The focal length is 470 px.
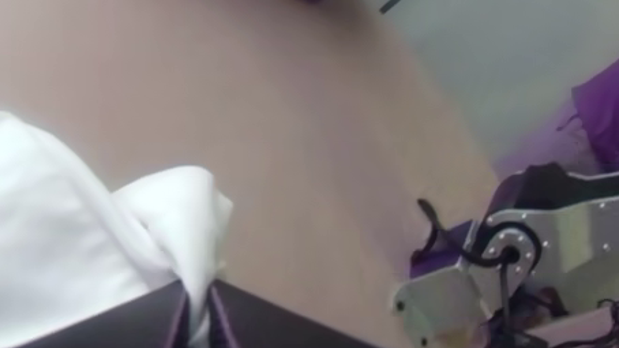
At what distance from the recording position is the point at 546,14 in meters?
1.503

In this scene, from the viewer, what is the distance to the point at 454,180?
494 millimetres

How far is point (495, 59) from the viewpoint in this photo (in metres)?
1.653

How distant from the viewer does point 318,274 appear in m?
0.308

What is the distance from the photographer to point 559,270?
29.8cm

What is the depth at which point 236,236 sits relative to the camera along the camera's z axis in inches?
10.85

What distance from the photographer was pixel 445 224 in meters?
0.445

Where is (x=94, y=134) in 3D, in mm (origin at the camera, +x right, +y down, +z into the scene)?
(-117, -22, 239)

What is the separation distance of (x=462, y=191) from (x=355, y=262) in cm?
21.5

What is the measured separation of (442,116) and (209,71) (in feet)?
1.041

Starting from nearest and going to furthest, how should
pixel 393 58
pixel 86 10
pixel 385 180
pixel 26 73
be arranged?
pixel 26 73 < pixel 86 10 < pixel 385 180 < pixel 393 58

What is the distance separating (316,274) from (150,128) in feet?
0.467

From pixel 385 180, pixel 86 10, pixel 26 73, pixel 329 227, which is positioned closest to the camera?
pixel 26 73

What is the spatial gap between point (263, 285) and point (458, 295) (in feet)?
0.508

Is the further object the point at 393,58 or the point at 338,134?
the point at 393,58

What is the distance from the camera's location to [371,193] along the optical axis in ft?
1.254

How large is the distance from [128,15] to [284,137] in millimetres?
140

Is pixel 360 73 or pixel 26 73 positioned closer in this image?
pixel 26 73

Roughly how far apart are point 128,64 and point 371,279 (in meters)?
0.226

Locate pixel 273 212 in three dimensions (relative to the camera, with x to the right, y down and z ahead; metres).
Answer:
(-0.023, 0.025, 0.304)

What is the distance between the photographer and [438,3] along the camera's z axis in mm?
1706

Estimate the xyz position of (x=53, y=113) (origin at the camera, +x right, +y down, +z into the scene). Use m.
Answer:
(-0.137, -0.033, 0.226)

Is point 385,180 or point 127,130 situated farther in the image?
point 385,180
